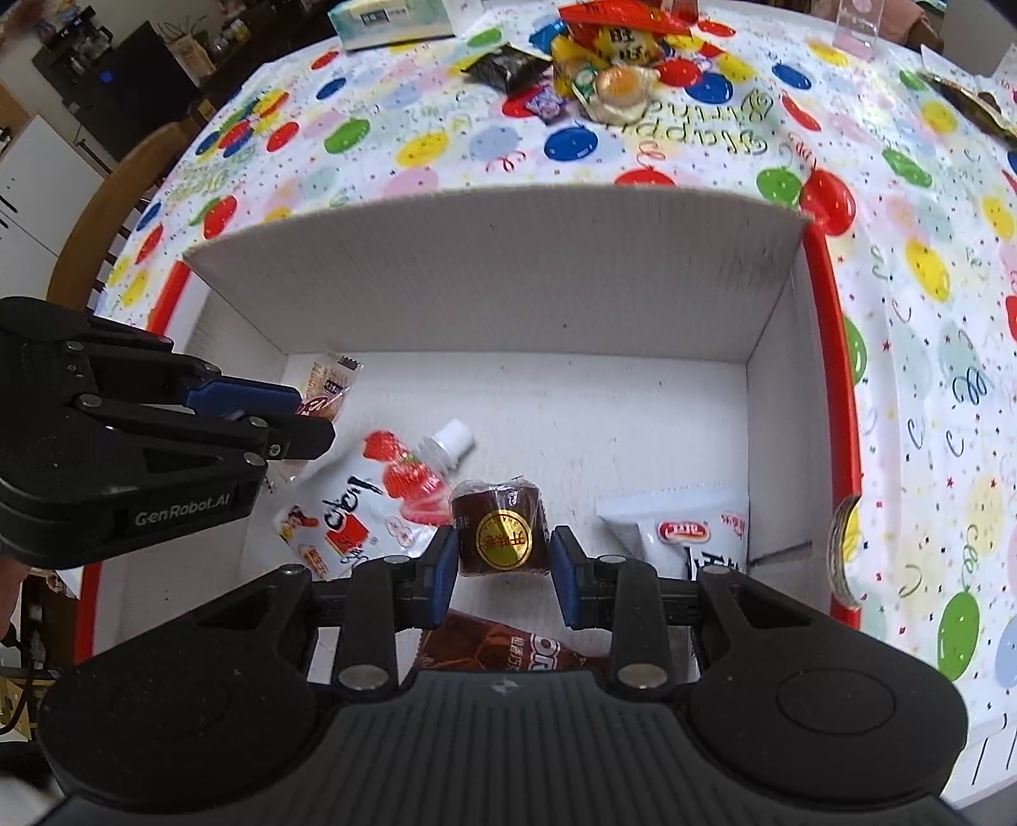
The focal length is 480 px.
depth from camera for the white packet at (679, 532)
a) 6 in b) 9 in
a
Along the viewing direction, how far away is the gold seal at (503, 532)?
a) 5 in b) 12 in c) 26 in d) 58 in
a
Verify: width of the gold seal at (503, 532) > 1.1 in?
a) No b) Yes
a
